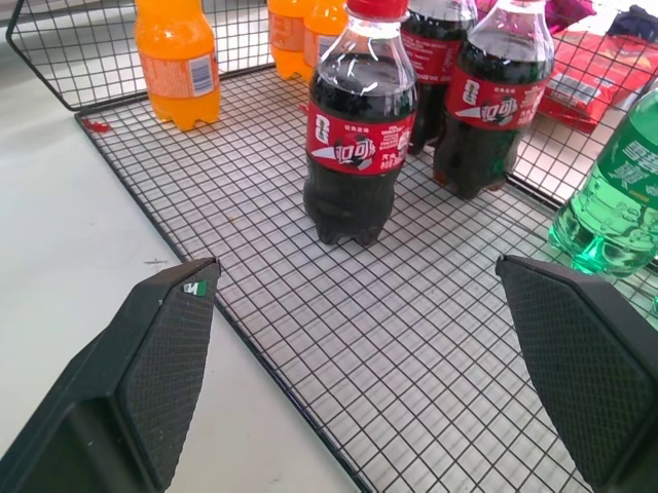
<question>Need depth of the surface at (x=451, y=467) from the camera. Report lengths in mm. A rough figure will do.</question>
<answer>roughly 193 mm</answer>
<question>Please tell me whether the surface at (x=380, y=280) or the surface at (x=196, y=93) is farther from the camera.</question>
<answer>the surface at (x=196, y=93)</answer>
<question>How far is the surface at (x=196, y=93) located from the surface at (x=176, y=139)? Report lengths in mm. A rough figure will do.</question>
<answer>roughly 49 mm</answer>
<question>Is it the case that the surface at (x=249, y=64) is closer to the camera than the surface at (x=457, y=50)?</question>
<answer>no</answer>
<question>how about the surface at (x=176, y=139), is it farther than 270 mm from the camera</question>
<answer>yes</answer>
